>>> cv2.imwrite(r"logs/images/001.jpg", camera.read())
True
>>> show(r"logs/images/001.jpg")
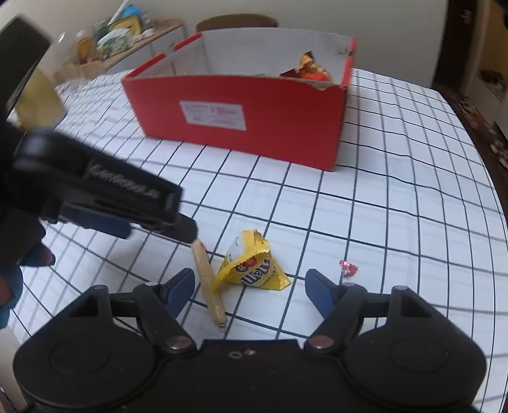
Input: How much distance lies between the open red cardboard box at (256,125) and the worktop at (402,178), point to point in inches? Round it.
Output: It comes to 7 inches.
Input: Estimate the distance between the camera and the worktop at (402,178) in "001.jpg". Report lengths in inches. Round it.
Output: Looks like 9 inches.
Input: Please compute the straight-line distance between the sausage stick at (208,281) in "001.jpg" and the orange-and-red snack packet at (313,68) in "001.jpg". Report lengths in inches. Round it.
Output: It's about 10 inches.
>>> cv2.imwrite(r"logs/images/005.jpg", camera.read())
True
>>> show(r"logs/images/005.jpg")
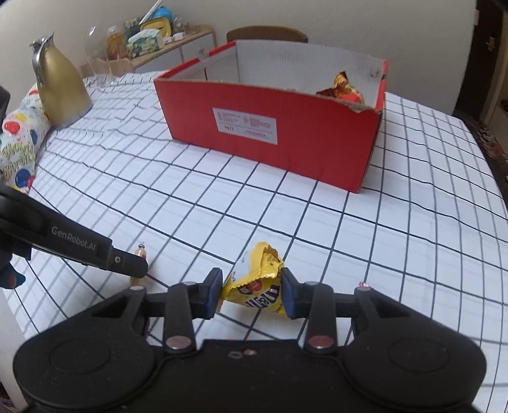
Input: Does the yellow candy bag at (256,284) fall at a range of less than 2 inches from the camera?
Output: nope
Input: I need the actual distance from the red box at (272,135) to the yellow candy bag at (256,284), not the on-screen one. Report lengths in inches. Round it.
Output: About 7 inches.
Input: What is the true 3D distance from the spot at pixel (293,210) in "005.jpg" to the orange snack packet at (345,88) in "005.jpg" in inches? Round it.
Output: approx 6 inches
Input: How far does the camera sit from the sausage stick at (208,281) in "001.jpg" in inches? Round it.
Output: Depth: 7 inches.
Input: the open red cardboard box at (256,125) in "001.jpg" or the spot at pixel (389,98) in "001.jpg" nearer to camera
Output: Pretty sure it's the open red cardboard box at (256,125) in "001.jpg".
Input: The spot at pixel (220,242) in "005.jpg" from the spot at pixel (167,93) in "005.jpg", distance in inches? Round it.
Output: Looks like 8 inches.
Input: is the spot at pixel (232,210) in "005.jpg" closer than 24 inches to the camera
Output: yep
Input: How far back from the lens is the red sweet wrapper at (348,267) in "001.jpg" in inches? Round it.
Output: Approximately 7 inches.
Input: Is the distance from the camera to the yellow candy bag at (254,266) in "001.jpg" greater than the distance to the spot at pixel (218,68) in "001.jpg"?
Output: nope
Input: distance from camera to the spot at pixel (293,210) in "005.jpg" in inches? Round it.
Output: About 10 inches.
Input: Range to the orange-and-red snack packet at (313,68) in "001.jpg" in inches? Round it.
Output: Its depth is about 9 inches.
